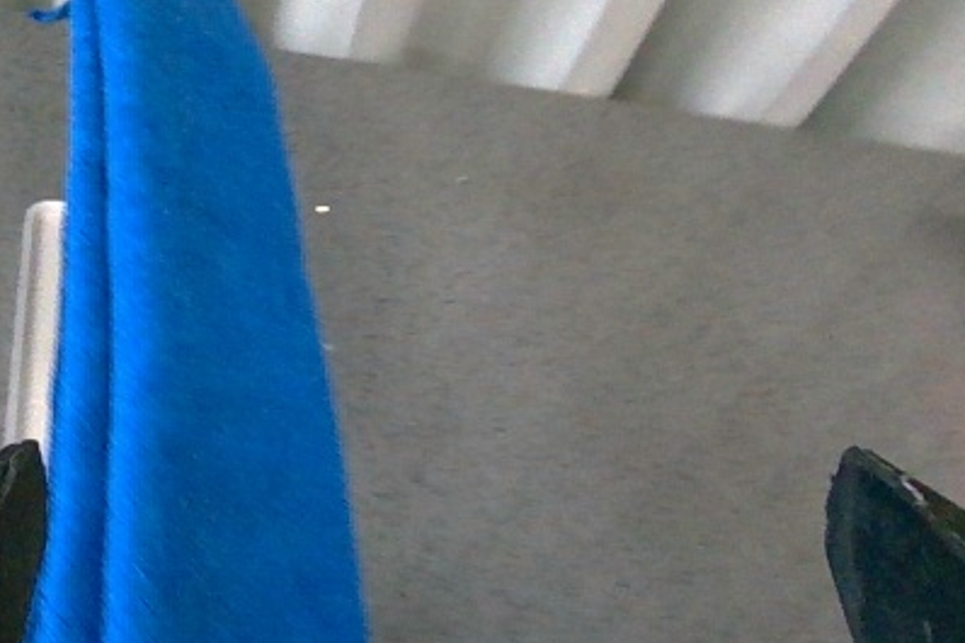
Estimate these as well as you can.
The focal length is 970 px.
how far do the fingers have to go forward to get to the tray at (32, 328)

Approx. 303 mm

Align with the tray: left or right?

Left

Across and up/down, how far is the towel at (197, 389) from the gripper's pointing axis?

Left by 51 mm; down by 99 mm

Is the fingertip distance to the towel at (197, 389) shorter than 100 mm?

Nope

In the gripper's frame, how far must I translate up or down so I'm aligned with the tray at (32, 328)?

Down by 175 mm

